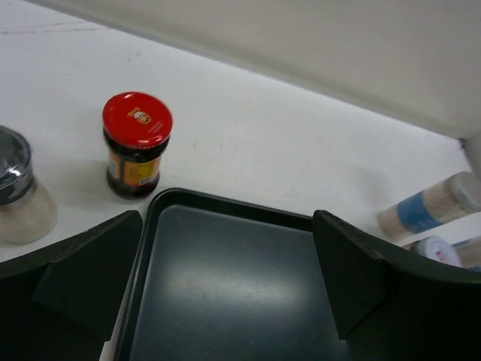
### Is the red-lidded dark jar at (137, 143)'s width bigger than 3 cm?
Yes.

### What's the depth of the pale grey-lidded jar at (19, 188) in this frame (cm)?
Roughly 23.9 cm from the viewpoint.

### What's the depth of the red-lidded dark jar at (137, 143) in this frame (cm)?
Approximately 27.4 cm.

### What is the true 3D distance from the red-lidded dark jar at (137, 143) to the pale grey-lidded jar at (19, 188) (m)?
It's about 0.102 m.

